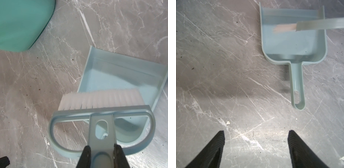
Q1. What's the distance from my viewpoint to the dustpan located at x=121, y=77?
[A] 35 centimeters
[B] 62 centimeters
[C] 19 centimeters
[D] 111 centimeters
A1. [C] 19 centimeters

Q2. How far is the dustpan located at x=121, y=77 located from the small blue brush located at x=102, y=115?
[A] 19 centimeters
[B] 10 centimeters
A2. [B] 10 centimeters

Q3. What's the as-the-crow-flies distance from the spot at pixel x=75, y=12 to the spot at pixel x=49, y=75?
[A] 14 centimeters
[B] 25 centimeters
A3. [A] 14 centimeters

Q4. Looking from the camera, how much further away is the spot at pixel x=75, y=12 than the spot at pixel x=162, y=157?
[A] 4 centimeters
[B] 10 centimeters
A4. [B] 10 centimeters

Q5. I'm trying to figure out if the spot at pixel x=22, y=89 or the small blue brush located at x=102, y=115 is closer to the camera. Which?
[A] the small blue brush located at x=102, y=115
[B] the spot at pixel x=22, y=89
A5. [A] the small blue brush located at x=102, y=115

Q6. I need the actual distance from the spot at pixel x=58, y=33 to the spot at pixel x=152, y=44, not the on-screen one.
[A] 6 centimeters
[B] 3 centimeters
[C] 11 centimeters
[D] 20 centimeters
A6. [D] 20 centimeters

